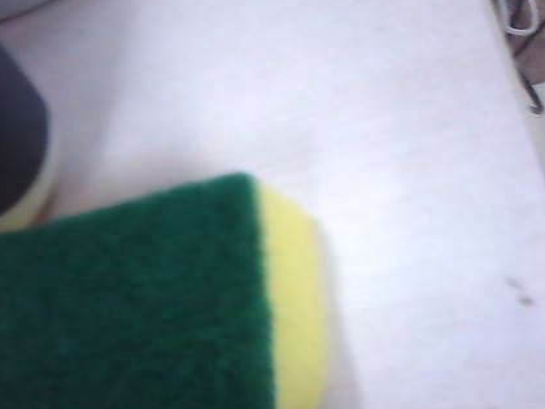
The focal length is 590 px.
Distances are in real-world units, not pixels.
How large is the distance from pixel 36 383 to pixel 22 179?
4.5 centimetres

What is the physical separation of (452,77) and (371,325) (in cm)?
5.3

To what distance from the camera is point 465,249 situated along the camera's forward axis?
4.52 inches

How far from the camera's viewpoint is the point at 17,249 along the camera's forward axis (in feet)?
0.361

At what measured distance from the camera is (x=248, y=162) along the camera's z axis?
136 mm

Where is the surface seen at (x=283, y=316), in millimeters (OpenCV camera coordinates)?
(2, 18, 96)

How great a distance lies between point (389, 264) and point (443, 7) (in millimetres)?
56

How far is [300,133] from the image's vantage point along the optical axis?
5.25 inches

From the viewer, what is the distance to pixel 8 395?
0.328 ft

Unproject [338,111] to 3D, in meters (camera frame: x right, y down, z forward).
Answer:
(0.014, -0.021, 0.131)

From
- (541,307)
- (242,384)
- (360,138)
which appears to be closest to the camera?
(242,384)

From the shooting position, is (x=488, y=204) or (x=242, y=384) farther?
(x=488, y=204)

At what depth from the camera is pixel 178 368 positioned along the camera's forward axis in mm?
91

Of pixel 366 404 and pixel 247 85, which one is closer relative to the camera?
pixel 366 404

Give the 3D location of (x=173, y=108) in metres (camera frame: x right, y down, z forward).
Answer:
(-0.025, -0.024, 0.147)

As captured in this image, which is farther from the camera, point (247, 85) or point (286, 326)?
point (247, 85)

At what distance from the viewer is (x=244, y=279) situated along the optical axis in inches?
3.62

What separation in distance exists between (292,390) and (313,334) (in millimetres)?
17

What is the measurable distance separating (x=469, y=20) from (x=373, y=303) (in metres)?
0.062

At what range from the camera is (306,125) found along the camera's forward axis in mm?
133

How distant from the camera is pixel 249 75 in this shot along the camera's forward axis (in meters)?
0.141

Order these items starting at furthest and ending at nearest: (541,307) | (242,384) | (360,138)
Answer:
(360,138)
(541,307)
(242,384)
